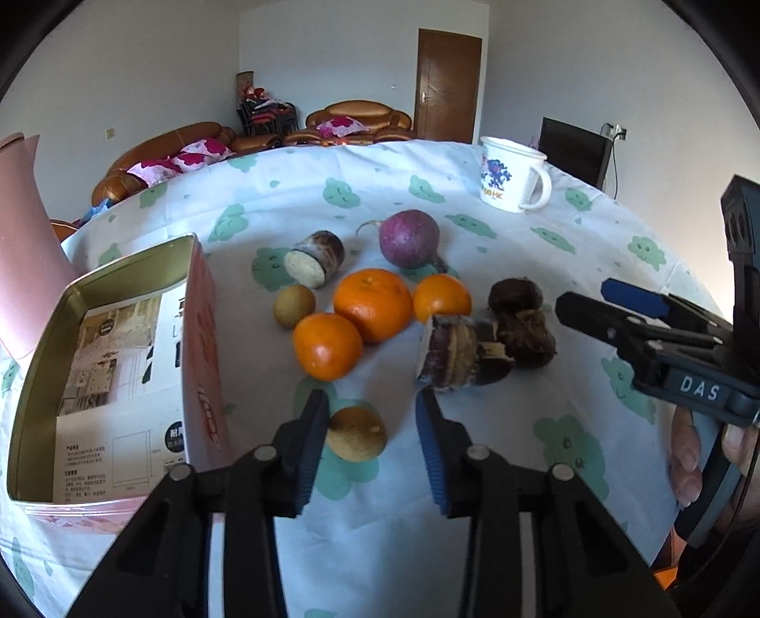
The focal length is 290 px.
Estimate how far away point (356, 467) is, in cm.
12.4
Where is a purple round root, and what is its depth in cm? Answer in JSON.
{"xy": [411, 239], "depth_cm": 21.0}
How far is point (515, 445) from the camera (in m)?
0.130
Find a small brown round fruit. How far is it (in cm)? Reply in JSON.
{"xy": [356, 434], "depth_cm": 11.6}
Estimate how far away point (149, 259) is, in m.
0.187
